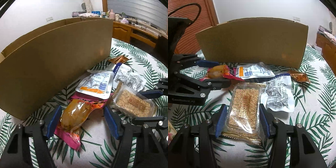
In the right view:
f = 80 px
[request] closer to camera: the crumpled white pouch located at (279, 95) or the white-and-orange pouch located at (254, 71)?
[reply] the crumpled white pouch
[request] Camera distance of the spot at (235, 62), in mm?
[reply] 234 mm
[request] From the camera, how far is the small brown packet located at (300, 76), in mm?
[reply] 157 mm
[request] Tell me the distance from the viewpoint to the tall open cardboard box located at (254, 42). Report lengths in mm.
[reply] 170 mm
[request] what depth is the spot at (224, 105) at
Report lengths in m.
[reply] 0.106 m
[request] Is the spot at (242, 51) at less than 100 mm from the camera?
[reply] no
